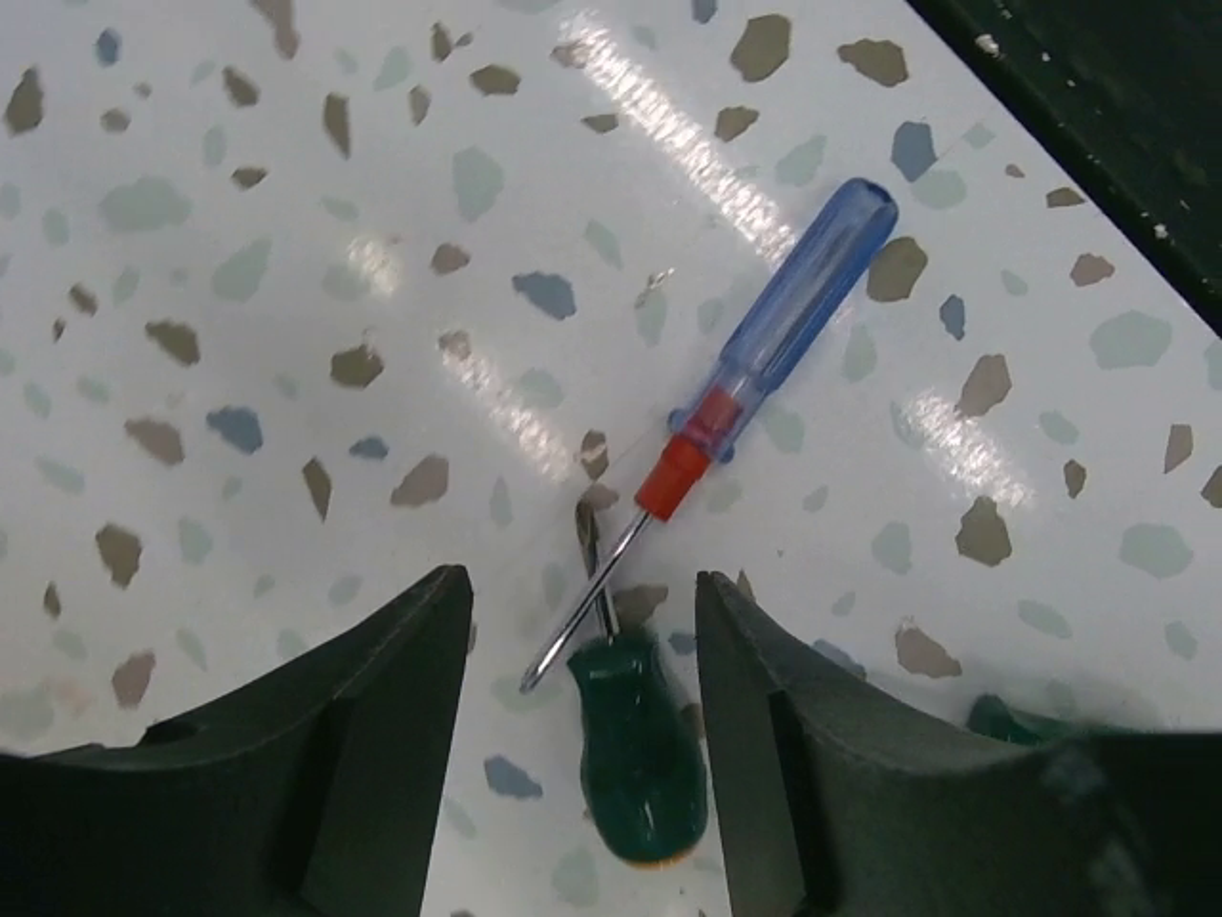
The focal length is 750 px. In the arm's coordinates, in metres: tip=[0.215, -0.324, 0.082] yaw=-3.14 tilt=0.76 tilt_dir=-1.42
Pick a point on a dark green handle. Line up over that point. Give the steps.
Dark green handle: at (640, 755)
Spot straight below the gripper: (623, 529)
Error right in the picture ≈ 0.008 m
Error up in the picture ≈ -0.056 m
Picture right, in the arm's axes = (cos(yaw), sin(yaw)) = (cos(-3.14), sin(-3.14)) = (-1.000, -0.002)
Picture up, in the arm's axes = (-sin(yaw), cos(yaw)) = (0.002, -1.000)
Move = error right * picture right + error up * picture up = 0.008 * (-1.000, -0.002) + (-0.056) * (0.002, -1.000) = (-0.008, 0.056) m
New position = tip + move = (0.215, -0.324) + (-0.008, 0.056) = (0.207, -0.268) m
Distance to move = sqrt((-0.008)^2 + 0.056^2) = 0.057 m
Lined up to begin with (within 0.02 m)? 0.057 >= 0.02, so no
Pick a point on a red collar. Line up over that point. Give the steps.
Red collar: at (674, 476)
Spot straight below the gripper: (623, 529)
Error right in the picture ≈ 0.015 m
Error up in the picture ≈ 0.017 m
Picture right, in the arm's axes = (cos(yaw), sin(yaw)) = (cos(-3.14), sin(-3.14)) = (-1.000, -0.002)
Picture up, in the arm's axes = (-sin(yaw), cos(yaw)) = (0.002, -1.000)
Move = error right * picture right + error up * picture up = 0.015 * (-1.000, -0.002) + 0.017 * (0.002, -1.000) = (-0.015, -0.017) m
New position = tip + move = (0.215, -0.324) + (-0.015, -0.017) = (0.200, -0.341) m
Distance to move = sqrt((-0.015)^2 + (-0.017)^2) = 0.023 m
Lined up to begin with (within 0.02 m)? 0.023 >= 0.02, so no
